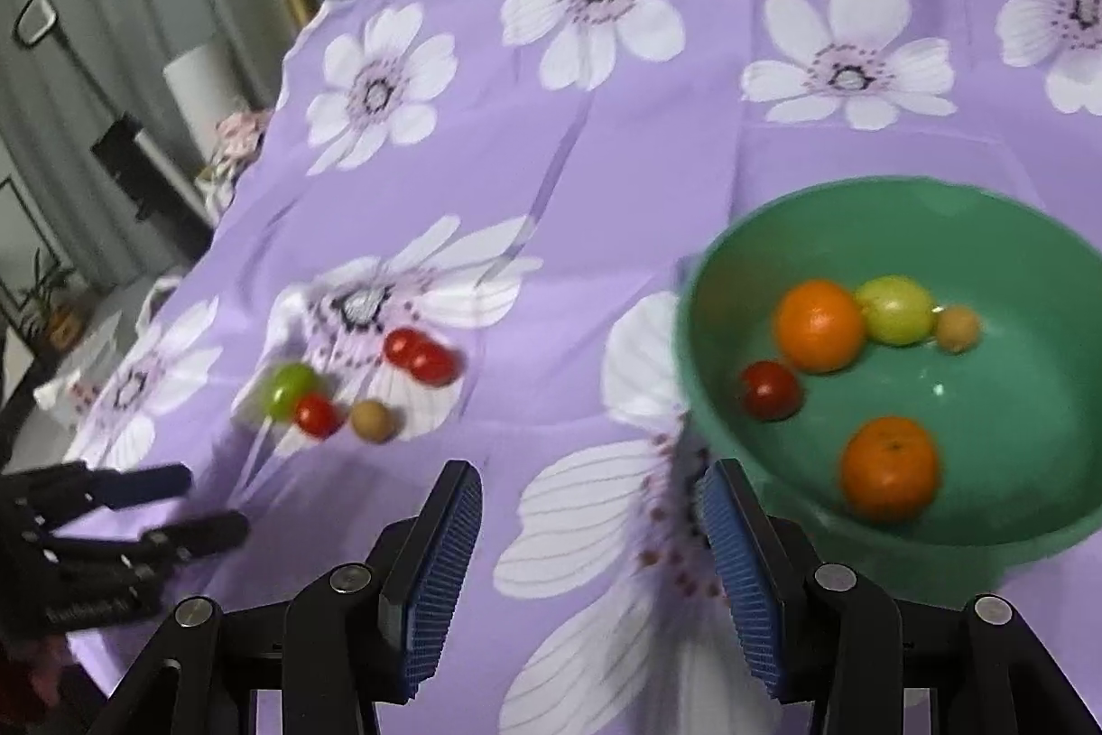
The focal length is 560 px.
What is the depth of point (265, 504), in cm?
25.3
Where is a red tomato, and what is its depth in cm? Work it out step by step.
Location: (770, 389)
Endpoints: (770, 360), (773, 420)
Apparent size = √((773 - 770)² + (420 - 360)²) = 60 px
Physical size ≈ 2.7 cm
Depth = focal length × physical size / apparent size = 560 × 2.7 / 60 = 25.2 cm
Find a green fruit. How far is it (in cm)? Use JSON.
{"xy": [897, 307], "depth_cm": 24.1}
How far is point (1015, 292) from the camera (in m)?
0.22
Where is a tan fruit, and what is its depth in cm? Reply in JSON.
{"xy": [957, 329], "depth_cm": 23.3}
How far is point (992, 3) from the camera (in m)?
0.40
